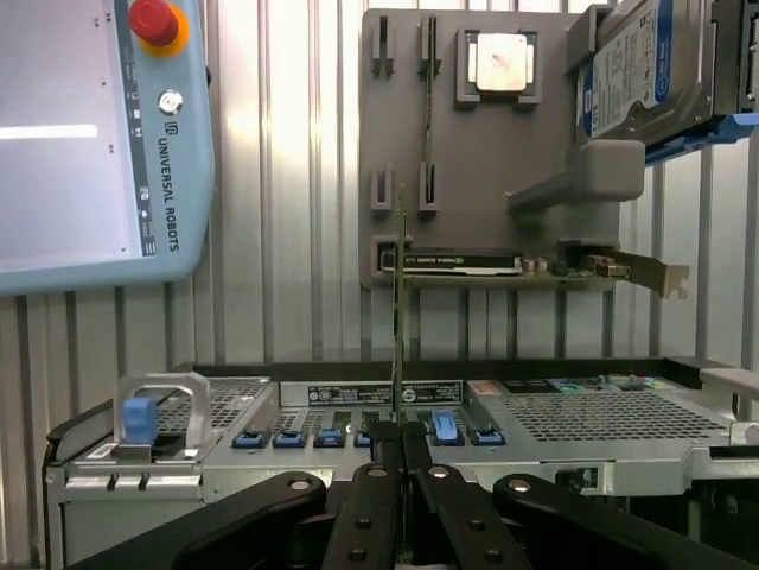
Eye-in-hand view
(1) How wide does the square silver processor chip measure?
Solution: 3.8 cm
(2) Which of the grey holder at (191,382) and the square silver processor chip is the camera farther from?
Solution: The square silver processor chip
